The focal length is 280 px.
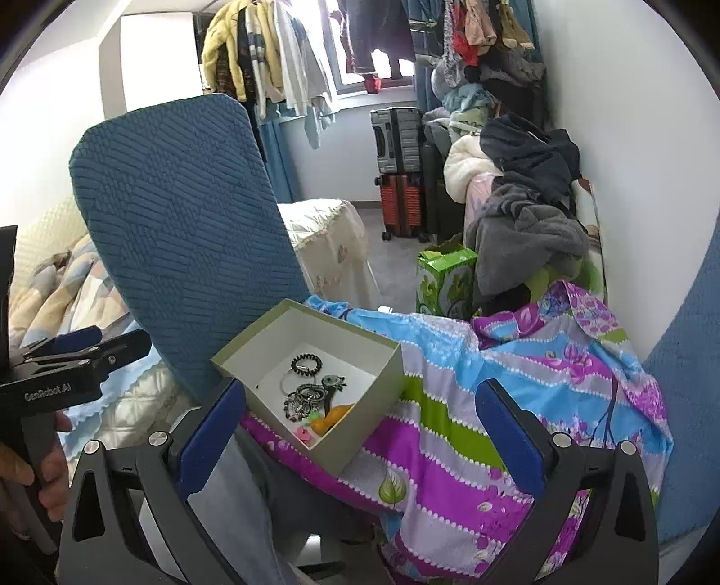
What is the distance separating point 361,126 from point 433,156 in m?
0.964

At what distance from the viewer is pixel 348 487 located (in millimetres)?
305

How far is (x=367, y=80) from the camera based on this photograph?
147.8cm

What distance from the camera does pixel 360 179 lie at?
225.7 centimetres

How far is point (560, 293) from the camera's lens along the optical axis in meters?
0.568

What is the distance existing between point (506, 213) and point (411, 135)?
959 mm

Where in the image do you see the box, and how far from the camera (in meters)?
[374,396], 0.322 meters

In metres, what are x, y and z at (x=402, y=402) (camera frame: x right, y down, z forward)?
(0.067, 0.152, 0.387)

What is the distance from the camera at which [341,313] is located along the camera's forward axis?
0.586m

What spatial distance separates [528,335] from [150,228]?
76.3cm

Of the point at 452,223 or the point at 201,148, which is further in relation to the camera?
the point at 452,223

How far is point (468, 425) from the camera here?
346 millimetres

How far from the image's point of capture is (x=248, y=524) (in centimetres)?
21.9

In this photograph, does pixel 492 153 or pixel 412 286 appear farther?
pixel 412 286

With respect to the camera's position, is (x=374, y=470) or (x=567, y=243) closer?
(x=374, y=470)

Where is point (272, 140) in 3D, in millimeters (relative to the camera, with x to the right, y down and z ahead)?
(-744, -1408, 2053)

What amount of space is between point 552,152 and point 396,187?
101.7 cm

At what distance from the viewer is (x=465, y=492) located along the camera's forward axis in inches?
10.47

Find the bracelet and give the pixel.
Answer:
(305,363)
